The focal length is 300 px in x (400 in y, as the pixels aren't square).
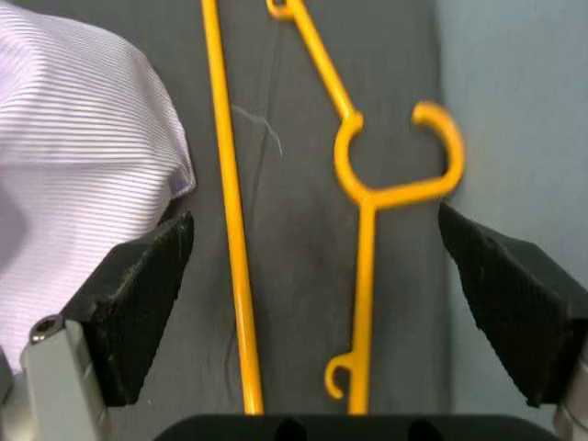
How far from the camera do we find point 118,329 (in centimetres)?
7.4

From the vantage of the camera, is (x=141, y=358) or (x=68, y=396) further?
(x=141, y=358)

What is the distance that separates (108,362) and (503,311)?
10.7 centimetres

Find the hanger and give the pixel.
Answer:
(226,183)

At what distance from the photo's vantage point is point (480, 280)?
9.6 centimetres

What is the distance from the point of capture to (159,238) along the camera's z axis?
0.320 feet

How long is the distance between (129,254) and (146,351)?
0.022 m

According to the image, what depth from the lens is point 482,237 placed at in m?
0.095

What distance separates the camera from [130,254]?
8.9 centimetres

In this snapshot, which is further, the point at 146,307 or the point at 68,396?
the point at 146,307

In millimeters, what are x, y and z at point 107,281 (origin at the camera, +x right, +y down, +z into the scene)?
(-49, 12, 79)

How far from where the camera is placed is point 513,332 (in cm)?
8.3

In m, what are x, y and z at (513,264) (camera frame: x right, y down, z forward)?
(0.062, 0.009, 0.082)

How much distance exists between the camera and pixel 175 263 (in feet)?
0.344

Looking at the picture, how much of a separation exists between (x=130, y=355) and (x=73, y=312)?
1.6 centimetres

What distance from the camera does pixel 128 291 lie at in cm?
7.8
